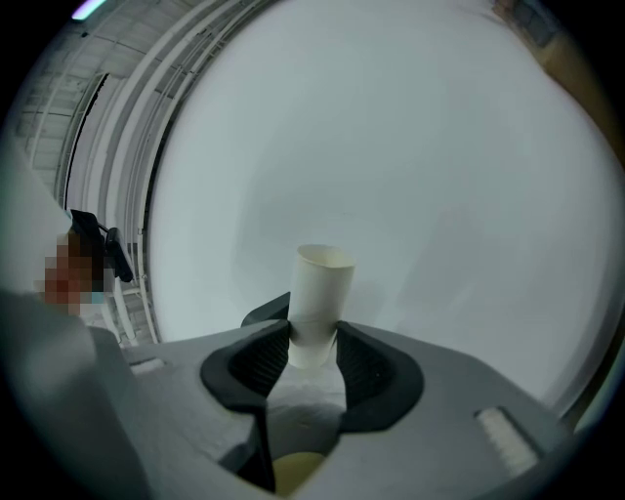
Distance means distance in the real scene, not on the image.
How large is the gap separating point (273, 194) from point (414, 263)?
0.843 ft

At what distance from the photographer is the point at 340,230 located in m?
0.21

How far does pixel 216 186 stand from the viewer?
35.1cm

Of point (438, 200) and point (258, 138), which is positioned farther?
point (258, 138)

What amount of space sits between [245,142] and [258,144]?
2.20 inches

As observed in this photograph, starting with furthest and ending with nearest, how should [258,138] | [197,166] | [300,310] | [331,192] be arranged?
[197,166] > [258,138] > [331,192] > [300,310]

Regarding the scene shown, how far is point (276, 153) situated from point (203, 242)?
12.96 inches

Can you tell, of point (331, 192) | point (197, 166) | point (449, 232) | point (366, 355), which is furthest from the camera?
point (197, 166)

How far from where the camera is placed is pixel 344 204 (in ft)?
0.69

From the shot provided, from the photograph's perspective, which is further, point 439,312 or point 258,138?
point 258,138

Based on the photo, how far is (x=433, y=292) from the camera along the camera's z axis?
6.31 inches

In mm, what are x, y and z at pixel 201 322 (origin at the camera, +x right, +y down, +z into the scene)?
(-399, 264, 417)

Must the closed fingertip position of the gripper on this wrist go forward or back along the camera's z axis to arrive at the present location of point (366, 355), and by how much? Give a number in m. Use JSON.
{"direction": "back", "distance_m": 0.036}

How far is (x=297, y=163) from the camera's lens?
241mm

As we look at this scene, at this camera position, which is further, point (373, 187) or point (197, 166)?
point (197, 166)

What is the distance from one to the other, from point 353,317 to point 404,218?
0.527 ft

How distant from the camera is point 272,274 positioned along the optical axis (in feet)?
0.88

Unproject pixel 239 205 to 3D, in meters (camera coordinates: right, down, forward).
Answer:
(-0.167, -0.097, 0.305)

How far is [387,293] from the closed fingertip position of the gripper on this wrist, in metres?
0.13

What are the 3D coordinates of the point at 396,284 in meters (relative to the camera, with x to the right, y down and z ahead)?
(0.112, 0.049, 0.181)

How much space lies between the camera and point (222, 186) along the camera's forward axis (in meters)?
0.34

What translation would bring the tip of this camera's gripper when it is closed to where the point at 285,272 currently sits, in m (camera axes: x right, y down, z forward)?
(-0.043, -0.010, 0.148)

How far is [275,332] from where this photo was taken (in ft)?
0.30

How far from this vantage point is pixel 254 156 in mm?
287

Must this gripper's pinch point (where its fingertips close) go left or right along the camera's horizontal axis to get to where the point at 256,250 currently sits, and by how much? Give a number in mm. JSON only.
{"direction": "left", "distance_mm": 108}

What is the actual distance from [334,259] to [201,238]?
1.479 ft

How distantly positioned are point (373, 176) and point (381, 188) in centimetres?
2.2
